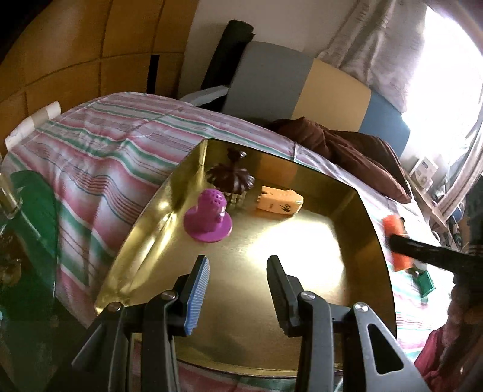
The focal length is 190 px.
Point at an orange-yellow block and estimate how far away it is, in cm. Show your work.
Pixel: (279, 201)
Endpoints: (277, 214), (282, 189)
Apparent size = √((282 − 277)² + (214 − 189)²) = 25 px
Real size ≈ 3.5 cm
Depth = focal length × real size / apparent size = 190 × 3.5 / 25 = 26.6 cm
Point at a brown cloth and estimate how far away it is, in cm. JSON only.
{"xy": [347, 151], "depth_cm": 46.6}
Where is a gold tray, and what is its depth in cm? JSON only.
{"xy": [356, 211], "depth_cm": 26.5}
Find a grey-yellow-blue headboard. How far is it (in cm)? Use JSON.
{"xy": [302, 87], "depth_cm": 78.0}
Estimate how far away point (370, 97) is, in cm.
69.4
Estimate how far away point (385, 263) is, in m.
0.171
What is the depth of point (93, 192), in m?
0.202
